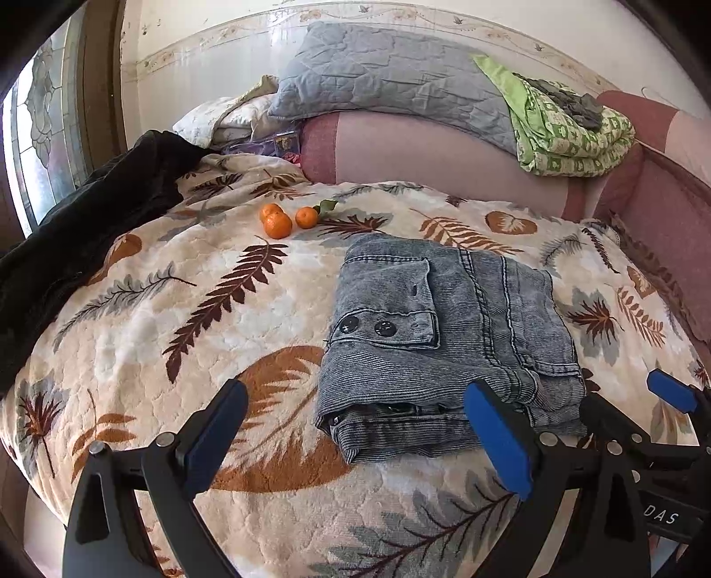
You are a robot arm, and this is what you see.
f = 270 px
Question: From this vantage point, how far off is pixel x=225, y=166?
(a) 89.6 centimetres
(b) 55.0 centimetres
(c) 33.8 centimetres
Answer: b

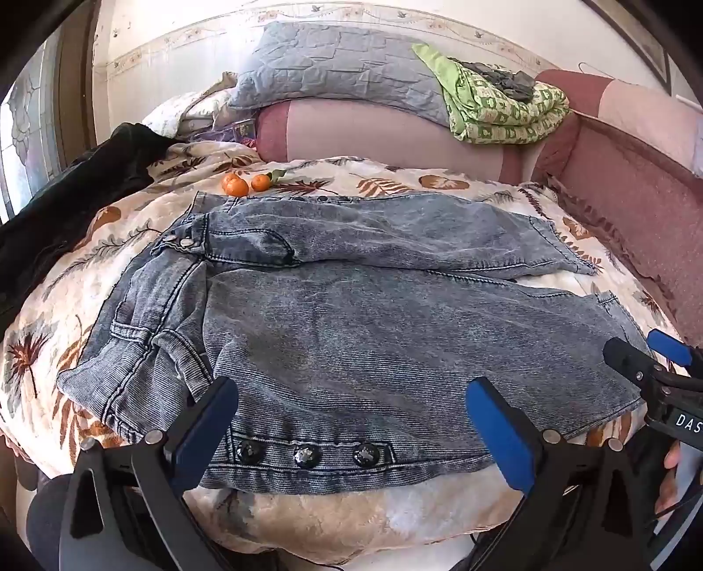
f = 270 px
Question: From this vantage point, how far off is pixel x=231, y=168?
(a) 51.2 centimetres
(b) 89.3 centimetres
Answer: a

